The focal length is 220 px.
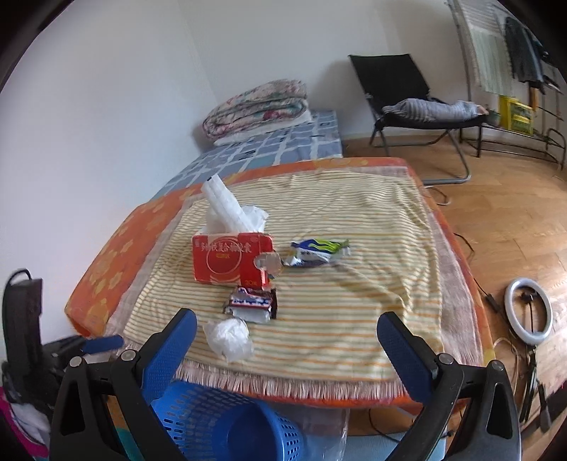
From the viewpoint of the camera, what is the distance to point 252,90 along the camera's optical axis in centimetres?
110.1

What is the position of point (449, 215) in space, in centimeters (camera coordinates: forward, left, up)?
(75.8, -72.3, 13.9)

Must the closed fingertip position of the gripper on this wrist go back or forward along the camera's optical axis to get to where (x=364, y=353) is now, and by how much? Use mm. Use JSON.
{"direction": "forward", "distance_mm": 89}

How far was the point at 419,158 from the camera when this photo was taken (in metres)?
1.172

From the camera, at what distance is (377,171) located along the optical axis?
0.490 metres

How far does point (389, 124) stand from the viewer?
83.3 cm

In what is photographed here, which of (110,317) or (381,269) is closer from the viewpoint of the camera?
(381,269)

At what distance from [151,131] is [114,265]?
889 millimetres

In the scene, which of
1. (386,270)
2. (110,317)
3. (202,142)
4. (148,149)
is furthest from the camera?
(202,142)

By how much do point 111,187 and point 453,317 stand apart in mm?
1257

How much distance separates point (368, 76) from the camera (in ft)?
3.596

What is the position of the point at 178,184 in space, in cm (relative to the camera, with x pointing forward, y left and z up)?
(98.6, 54.4, 31.8)

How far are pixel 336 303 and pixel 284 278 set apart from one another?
9.2 centimetres

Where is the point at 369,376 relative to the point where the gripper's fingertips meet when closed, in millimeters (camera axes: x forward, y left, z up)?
(67, -91, -105)

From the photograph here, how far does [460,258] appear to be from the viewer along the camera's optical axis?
10.71 inches

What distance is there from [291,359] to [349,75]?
190.4cm

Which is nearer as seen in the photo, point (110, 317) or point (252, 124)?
point (110, 317)

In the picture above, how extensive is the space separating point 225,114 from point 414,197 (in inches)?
51.58

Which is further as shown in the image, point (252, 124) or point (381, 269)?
point (252, 124)

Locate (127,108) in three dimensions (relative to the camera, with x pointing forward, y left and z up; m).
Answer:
(0.775, 0.864, 0.757)

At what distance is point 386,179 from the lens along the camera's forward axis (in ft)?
1.509

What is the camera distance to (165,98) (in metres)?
1.029

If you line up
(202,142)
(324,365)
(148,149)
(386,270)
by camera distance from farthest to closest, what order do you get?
1. (202,142)
2. (148,149)
3. (386,270)
4. (324,365)

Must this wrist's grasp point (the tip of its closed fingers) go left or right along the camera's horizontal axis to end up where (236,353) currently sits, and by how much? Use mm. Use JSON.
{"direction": "left", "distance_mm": 59}

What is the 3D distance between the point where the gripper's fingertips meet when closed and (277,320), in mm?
160

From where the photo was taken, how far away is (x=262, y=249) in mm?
295

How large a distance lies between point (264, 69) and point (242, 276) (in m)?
1.852
